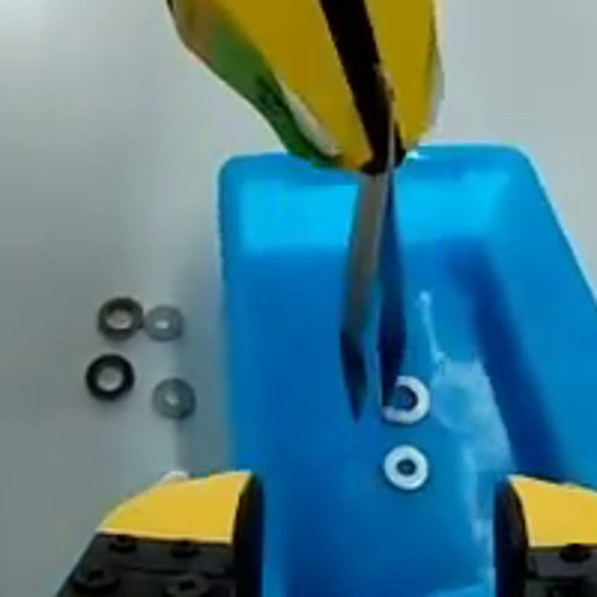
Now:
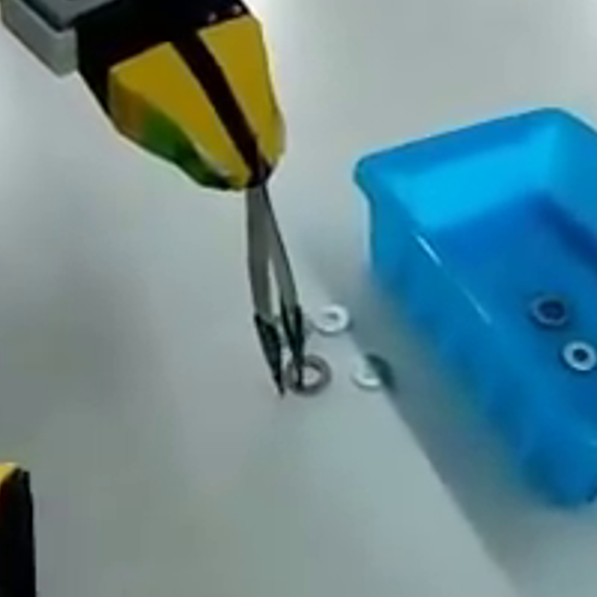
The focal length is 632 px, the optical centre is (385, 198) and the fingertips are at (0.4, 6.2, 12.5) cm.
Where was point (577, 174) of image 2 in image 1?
[514, 238]
